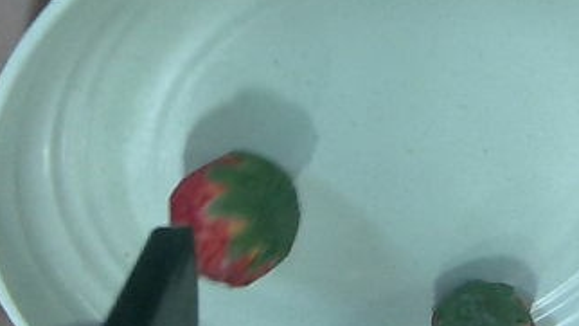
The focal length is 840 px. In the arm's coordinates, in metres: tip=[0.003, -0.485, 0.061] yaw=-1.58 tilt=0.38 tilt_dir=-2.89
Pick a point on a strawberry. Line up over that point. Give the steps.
Strawberry: at (240, 200)
Spot straight below the gripper: (379, 87)
Offset right in the image: about -0.035 m
Offset up in the image: about -0.019 m
Image right, in the arm's axes = (cos(yaw), sin(yaw)) = (cos(-1.58), sin(-1.58)) = (-0.009, -1.000)
Image up, in the arm's axes = (-sin(yaw), cos(yaw)) = (1.000, -0.009)
Move = offset right * image right + offset up * image up = -0.035 * (-0.009, -1.000) + (-0.019) * (1.000, -0.009) = (-0.019, 0.035) m
Target = tip + move = (0.003, -0.485) + (-0.019, 0.035) = (-0.016, -0.450) m
Length of the move = sqrt((-0.019)^2 + 0.035^2) = 0.040 m
Lined up already (within 0.02 m)? 0.040 >= 0.02, so no
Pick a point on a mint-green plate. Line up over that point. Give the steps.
Mint-green plate: at (500, 62)
Spot straight below the gripper: (379, 87)
Offset right in the image: about 0.030 m
Offset up in the image: about 0.004 m
Image right, in the arm's axes = (cos(yaw), sin(yaw)) = (cos(-1.58), sin(-1.58)) = (-0.009, -1.000)
Image up, in the arm's axes = (-sin(yaw), cos(yaw)) = (1.000, -0.009)
Move = offset right * image right + offset up * image up = 0.030 * (-0.009, -1.000) + 0.004 * (1.000, -0.009) = (0.004, -0.030) m
Target = tip + move = (0.003, -0.485) + (0.004, -0.030) = (0.007, -0.515) m
Length of the move = sqrt(0.004^2 + (-0.030)^2) = 0.030 m
Lined up already (within 0.02 m)? 0.030 >= 0.02, so no
